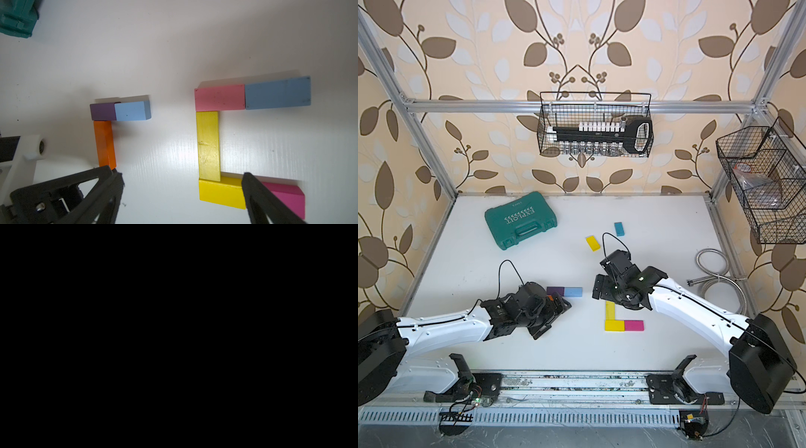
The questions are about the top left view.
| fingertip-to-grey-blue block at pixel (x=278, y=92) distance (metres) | 0.133 |
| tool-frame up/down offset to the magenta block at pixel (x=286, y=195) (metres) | 0.060 down |
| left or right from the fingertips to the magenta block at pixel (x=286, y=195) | right |
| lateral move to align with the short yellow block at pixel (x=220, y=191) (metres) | 0.054 right |
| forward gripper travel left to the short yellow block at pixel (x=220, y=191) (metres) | 0.044 |
